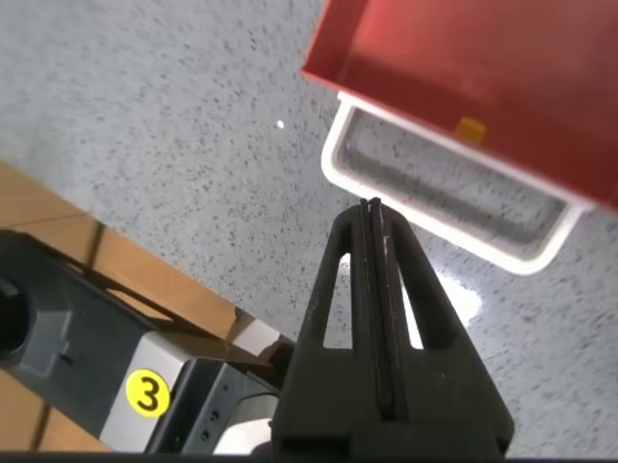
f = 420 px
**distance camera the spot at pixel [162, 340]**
roughly 0.415m

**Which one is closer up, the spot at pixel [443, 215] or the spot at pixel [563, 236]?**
the spot at pixel [563, 236]

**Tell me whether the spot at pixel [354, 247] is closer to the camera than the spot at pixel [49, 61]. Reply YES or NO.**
YES

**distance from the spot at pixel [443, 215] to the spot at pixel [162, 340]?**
roughly 0.294m

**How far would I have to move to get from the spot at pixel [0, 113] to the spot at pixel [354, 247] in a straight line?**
roughly 0.434m

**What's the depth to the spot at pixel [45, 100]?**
roughly 0.378m

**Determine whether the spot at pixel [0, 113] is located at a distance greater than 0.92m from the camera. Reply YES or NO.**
NO

